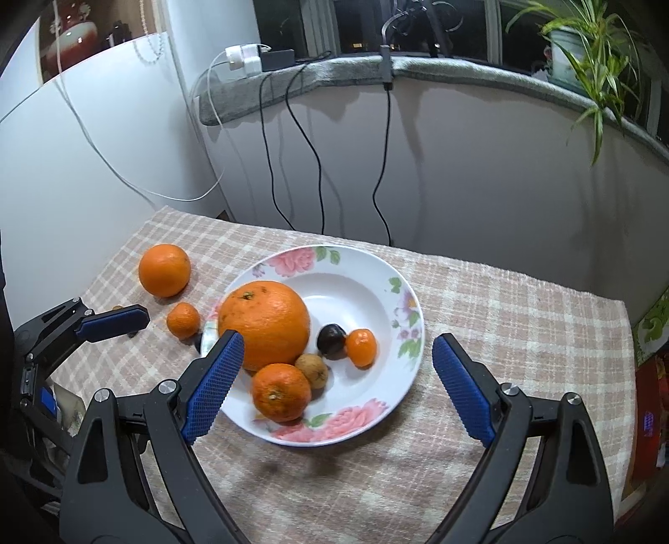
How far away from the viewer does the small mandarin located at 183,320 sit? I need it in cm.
21.4cm

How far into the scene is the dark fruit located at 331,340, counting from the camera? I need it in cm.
19.0cm

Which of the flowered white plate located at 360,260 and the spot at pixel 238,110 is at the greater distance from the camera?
The spot at pixel 238,110

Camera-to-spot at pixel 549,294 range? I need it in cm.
20.3cm

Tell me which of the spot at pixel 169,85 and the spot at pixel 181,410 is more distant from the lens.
The spot at pixel 169,85

